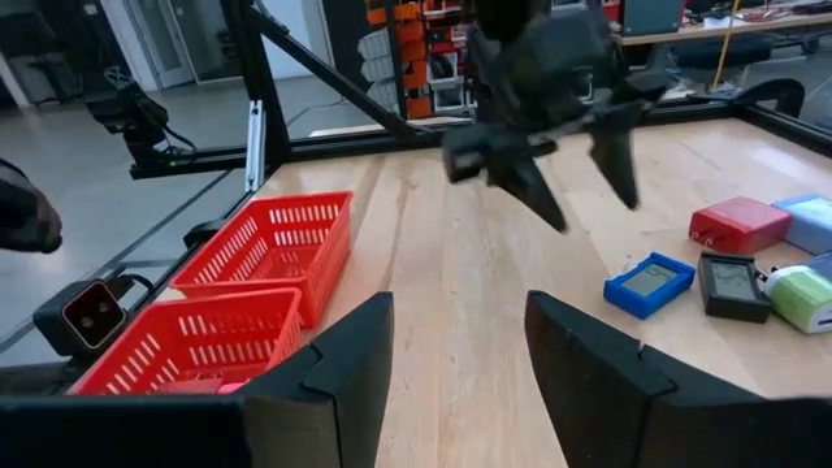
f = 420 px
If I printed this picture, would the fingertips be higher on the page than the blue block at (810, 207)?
No.
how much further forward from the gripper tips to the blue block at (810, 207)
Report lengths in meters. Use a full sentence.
Looking down the gripper's axis, the fingertips are behind the blue block at (810, 207) by 0.235 m.
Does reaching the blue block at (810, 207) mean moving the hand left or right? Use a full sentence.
Compared with the jaws, the blue block at (810, 207) is off to the right.
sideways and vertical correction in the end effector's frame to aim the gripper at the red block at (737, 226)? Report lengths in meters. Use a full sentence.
The alignment correction needed for the red block at (737, 226) in the end effector's frame is 0.246 m to the right and 0.055 m down.
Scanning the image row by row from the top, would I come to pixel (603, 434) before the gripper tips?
No.
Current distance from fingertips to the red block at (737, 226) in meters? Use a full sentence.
Distance from the claw tips to the red block at (737, 226) is estimated at 0.336 m.
